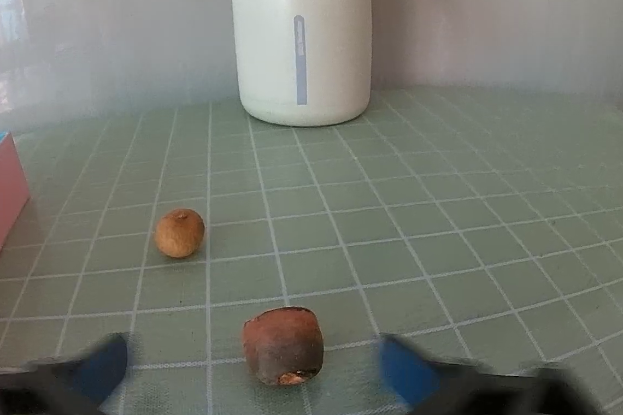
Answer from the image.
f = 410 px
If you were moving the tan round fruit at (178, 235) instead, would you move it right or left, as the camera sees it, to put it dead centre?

right

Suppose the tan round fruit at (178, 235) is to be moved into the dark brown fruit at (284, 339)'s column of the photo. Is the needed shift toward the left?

no

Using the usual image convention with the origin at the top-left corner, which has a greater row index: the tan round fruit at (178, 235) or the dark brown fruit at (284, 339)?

the dark brown fruit

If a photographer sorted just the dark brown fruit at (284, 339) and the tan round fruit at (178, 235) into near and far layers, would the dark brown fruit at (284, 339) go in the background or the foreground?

the foreground

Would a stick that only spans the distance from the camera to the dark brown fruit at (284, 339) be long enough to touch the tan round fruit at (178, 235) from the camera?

no

